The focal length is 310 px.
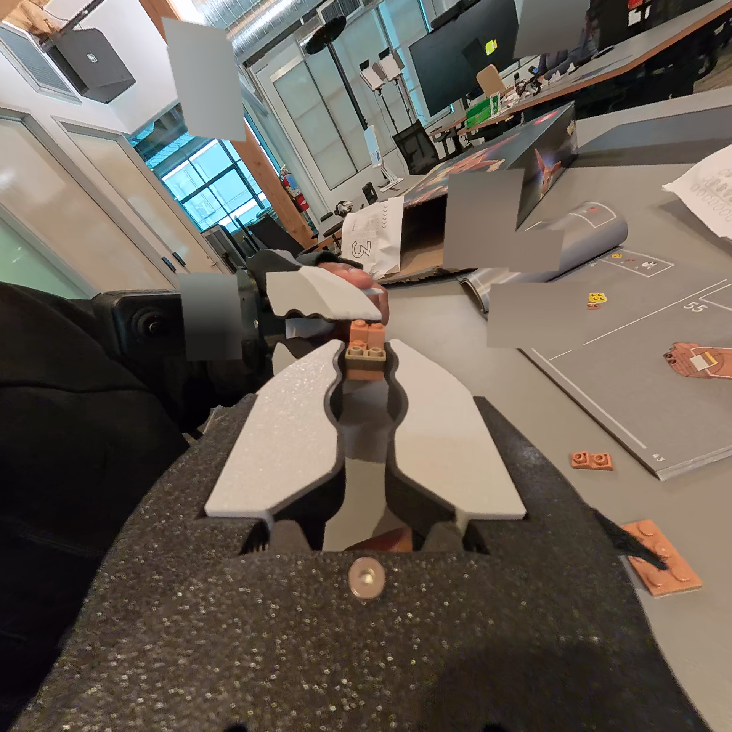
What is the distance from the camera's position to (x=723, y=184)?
0.241m

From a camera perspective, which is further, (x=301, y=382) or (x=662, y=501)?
(x=662, y=501)

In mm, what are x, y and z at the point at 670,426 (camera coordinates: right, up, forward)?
(149, -29, 150)

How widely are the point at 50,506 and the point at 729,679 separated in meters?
0.323

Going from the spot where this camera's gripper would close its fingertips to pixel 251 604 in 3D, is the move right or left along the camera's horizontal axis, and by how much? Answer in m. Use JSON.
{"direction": "left", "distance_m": 0.017}

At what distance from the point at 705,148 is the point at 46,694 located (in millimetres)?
569

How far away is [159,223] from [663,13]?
14.519 ft

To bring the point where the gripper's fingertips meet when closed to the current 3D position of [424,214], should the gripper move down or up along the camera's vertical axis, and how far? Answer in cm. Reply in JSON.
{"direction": "up", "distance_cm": 28.7}

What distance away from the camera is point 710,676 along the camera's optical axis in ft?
0.316

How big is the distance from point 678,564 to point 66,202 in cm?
350.4

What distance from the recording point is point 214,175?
4671 millimetres

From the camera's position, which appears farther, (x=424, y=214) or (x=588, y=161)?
(x=424, y=214)

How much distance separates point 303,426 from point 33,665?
0.689 feet

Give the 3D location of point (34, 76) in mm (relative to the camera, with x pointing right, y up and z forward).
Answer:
(-2716, 2373, 2513)

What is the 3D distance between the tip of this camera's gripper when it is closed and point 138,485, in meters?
0.233

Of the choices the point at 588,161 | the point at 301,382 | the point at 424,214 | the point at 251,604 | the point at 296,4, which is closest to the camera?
the point at 251,604

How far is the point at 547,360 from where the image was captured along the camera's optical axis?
0.711ft

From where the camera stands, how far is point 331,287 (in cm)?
15.3

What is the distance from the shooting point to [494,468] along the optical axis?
7.3 cm

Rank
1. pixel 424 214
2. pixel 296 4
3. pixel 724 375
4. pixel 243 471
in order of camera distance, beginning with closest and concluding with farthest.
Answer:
pixel 243 471
pixel 724 375
pixel 424 214
pixel 296 4

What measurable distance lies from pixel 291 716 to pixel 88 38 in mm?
4977

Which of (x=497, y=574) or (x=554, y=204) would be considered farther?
(x=554, y=204)

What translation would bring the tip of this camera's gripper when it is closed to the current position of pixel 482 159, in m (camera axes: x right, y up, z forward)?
(0.181, 0.310, 0.333)

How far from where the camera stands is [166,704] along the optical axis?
0.038 m

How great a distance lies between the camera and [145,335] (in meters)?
0.189

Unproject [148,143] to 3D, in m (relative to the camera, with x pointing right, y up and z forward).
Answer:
(-2.742, 2.809, 3.878)

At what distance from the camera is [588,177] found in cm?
42.2
